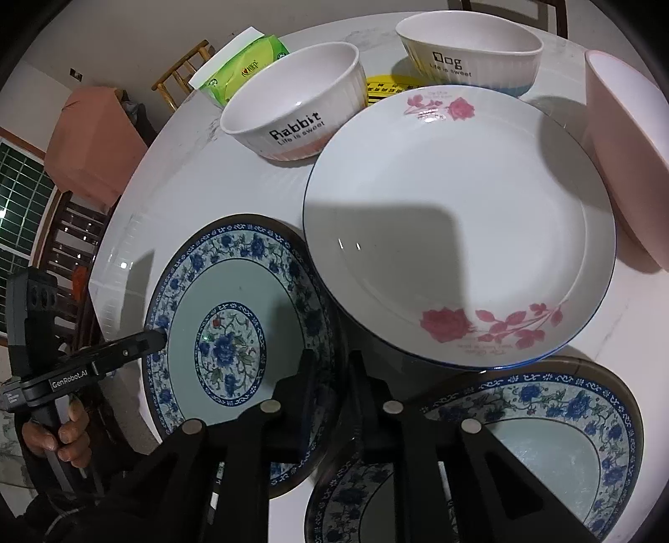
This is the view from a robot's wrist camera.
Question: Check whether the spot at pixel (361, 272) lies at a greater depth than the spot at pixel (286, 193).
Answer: No.

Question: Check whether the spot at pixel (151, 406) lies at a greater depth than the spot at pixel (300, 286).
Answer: Yes.

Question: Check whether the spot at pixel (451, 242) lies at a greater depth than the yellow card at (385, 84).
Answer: No.

